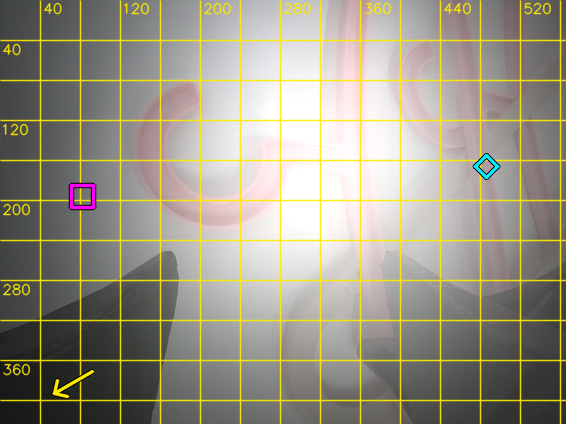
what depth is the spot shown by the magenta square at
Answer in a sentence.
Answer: The camera depth at the spot shown by the magenta square is 19.4 cm.
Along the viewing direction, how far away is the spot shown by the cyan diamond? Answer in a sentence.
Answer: The spot shown by the cyan diamond lies at roughly 29.4 cm from the camera.
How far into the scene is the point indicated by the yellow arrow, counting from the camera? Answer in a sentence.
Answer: Along the camera's viewing axis, the point indicated by the yellow arrow is 7.0 cm out.
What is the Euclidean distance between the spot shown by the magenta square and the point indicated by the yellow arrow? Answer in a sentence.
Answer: distance from the spot shown by the magenta square to the point indicated by the yellow arrow is roughly 14.1 cm
